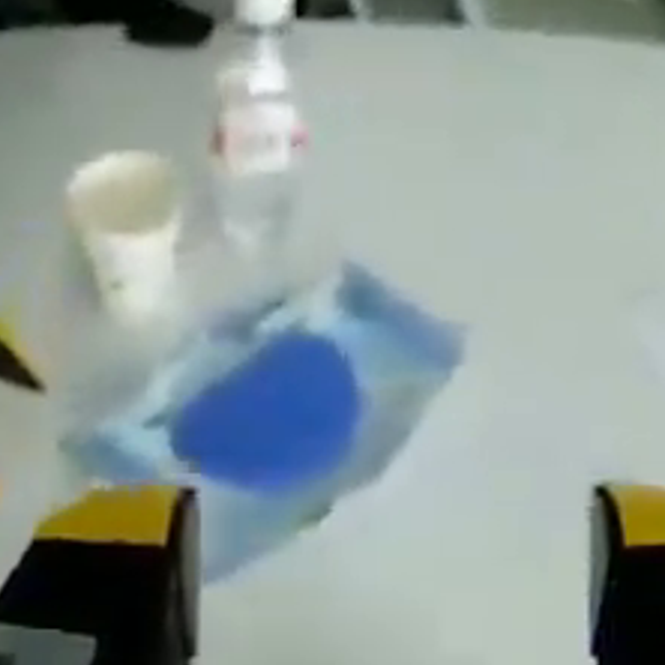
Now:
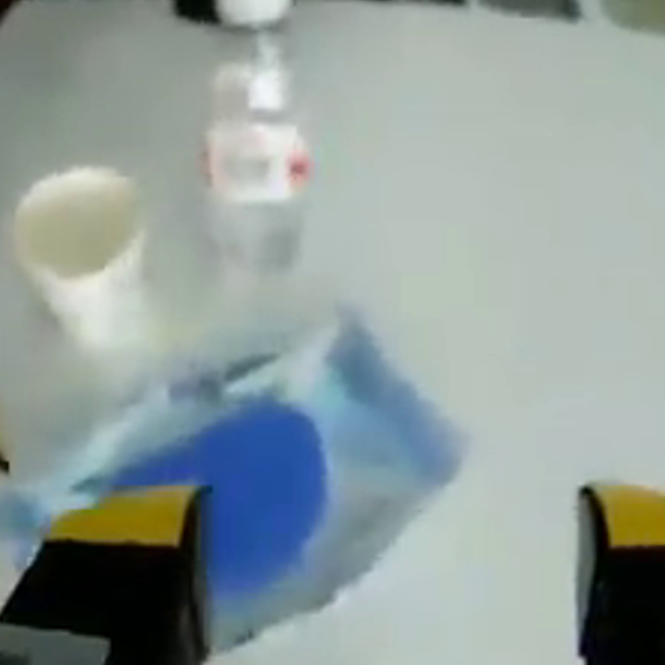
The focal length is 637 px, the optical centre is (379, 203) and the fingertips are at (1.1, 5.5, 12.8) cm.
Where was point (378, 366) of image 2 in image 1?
[383, 296]
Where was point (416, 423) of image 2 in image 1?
[423, 330]
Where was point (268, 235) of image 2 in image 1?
[274, 202]
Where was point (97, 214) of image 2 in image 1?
[144, 185]
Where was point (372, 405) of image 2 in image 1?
[384, 323]
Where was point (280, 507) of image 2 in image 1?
[320, 413]
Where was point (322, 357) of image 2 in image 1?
[333, 295]
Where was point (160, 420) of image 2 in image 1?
[206, 359]
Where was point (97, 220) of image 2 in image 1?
[145, 189]
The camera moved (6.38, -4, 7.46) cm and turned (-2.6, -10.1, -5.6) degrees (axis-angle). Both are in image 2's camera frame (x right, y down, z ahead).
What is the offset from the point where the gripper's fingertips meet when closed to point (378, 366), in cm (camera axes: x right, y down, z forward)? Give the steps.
Match in image 1: (383, 296)
Lens distortion: small
Without the rotation = (383, 296) rotated by (2.6, 10.1, 5.6) degrees = (488, 273)
Parallax in x = 488 - 378 = 110 px
Pixels from centre = 488 - 379 = 109 px
Depth = (focal length × move right - pixels from centre × move ahead) / parallax = (637 × 6.38 - 109 × 7.46) / 110 = (4064.06 - 813.14) / 110 = 3250.92 / 110 = 29.6 cm
Right of the camera ≈ 0.0 cm
Down from the camera ≈ 7.8 cm
Offset = (right, down, depth) - fingertips = (0.0, 7.8, 29.6) - (1.1, 5.5, 12.8) = (-1.1, 2.3, 16.8) cm
Would the fingertips close on that exact spot? no
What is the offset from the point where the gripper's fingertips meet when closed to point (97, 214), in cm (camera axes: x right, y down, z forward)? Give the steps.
Match in image 1: (144, 185)
Lens distortion: large, but it mostly cancels out here
Without the rotation = (144, 185) rotated by (2.6, 10.1, 5.6) degrees = (268, 141)
Parallax in x = 268 - 97 = 171 px
Pixels from centre = 268 - 379 = -111 px
Depth = (focal length × move right - pixels from centre × move ahead) / parallax = (637 × 6.38 - (-111) × 7.46) / 171 = (4064.06 - (-828.06)) / 171 = 4892.12 / 171 = 28.6 cm
Right of the camera ≈ -13.7 cm
Down from the camera ≈ 0.5 cm
Offset = (right, down, depth) - fingertips = (-13.7, 0.5, 28.6) - (1.1, 5.5, 12.8) = (-14.8, -5.0, 15.8) cm
Would the fingertips close on that exact spot? no
